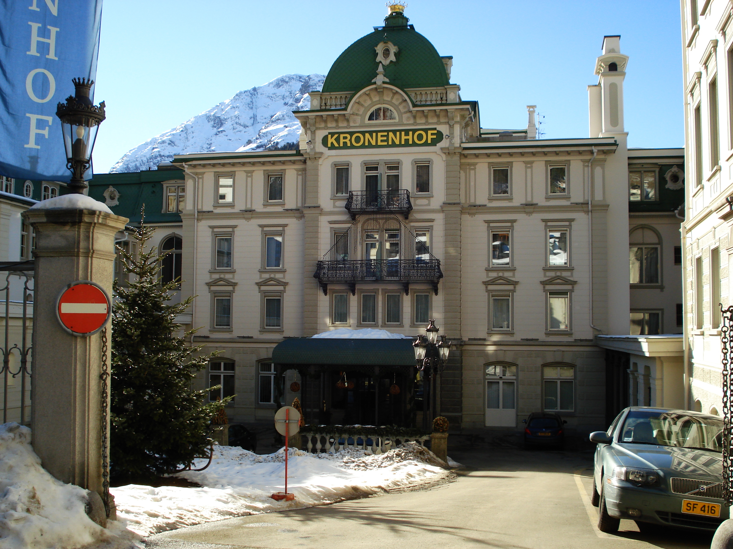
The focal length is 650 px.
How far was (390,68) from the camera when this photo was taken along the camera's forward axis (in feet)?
112

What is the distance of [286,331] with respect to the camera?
3381 centimetres

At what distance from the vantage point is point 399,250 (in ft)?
107

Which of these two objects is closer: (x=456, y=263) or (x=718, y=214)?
(x=718, y=214)

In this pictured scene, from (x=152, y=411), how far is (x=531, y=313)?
2215 cm

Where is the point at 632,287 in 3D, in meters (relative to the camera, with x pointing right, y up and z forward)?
(13.38, -0.63, 32.88)

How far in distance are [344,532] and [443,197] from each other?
24.8 meters

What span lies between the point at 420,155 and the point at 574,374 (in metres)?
13.1

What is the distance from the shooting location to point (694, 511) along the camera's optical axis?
8336mm

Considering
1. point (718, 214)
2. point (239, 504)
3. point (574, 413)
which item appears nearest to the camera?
point (239, 504)

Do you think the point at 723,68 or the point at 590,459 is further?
the point at 590,459

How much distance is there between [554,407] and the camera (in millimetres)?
31719

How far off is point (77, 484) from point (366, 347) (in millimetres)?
21087

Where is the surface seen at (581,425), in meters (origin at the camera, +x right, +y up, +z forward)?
(10.20, -7.20, 31.08)

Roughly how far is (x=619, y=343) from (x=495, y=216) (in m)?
9.47

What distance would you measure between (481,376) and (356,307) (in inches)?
276

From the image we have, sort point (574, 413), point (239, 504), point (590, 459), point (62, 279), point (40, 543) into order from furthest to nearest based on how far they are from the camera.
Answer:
1. point (574, 413)
2. point (590, 459)
3. point (239, 504)
4. point (62, 279)
5. point (40, 543)

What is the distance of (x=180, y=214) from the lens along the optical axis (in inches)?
1425

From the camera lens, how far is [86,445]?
739 cm

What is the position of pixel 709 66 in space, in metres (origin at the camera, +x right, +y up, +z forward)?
(8.85, 5.37, 16.88)

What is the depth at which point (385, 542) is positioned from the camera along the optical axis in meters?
8.34

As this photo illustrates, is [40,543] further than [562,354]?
No

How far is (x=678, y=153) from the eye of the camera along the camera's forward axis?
33031 millimetres
